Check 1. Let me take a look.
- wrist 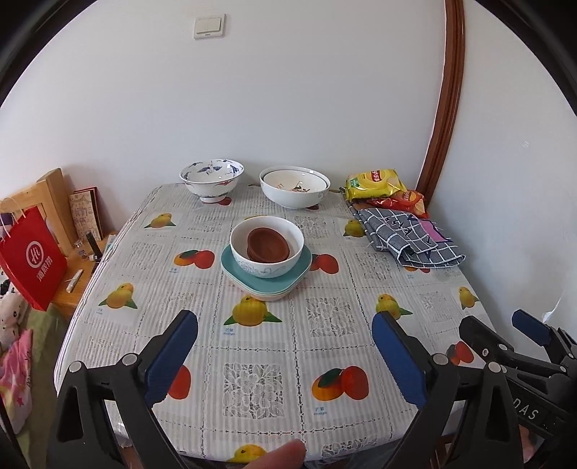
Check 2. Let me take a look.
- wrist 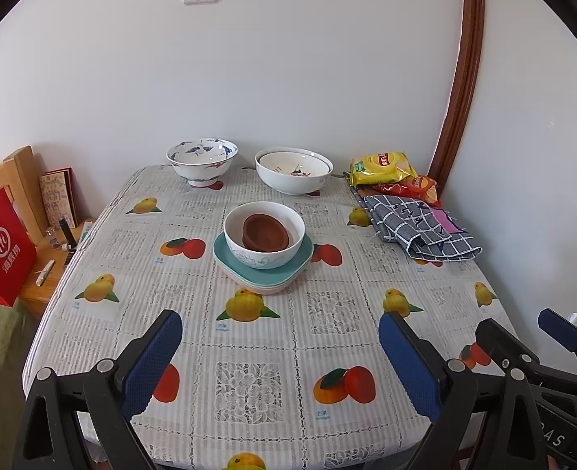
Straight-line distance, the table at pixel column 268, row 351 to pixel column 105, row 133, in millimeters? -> 763
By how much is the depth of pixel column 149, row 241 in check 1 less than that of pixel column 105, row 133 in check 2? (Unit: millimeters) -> 139
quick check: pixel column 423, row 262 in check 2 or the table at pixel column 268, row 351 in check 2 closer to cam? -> table at pixel column 268, row 351 in check 2
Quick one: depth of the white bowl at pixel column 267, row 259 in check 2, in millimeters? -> 340
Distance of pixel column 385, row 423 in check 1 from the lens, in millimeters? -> 211
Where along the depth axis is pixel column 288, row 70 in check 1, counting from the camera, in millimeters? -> 485
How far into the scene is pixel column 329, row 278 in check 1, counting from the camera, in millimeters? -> 413
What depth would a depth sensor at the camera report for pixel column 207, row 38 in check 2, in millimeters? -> 481
